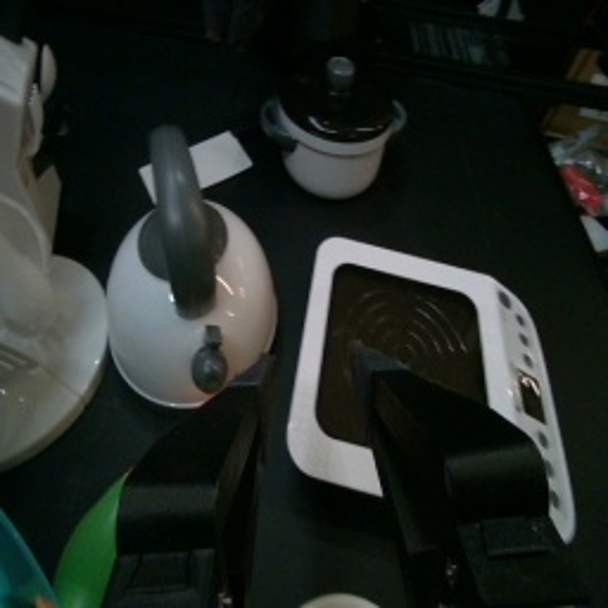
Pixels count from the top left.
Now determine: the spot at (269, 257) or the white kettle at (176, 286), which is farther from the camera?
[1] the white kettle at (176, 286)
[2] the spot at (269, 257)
[2] the spot at (269, 257)
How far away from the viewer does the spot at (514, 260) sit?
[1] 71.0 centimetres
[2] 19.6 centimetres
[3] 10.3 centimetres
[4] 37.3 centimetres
[4] 37.3 centimetres
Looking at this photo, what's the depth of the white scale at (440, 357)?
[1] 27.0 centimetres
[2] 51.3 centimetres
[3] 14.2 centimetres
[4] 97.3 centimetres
[1] 27.0 centimetres
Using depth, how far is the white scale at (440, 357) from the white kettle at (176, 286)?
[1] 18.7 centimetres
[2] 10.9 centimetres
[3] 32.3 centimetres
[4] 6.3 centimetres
[1] 18.7 centimetres
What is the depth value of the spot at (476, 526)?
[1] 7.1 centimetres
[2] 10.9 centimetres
[1] 7.1 centimetres
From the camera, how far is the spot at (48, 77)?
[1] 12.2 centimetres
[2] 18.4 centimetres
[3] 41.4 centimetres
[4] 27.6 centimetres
[4] 27.6 centimetres
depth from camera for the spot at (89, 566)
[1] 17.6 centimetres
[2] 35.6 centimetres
[1] 17.6 centimetres
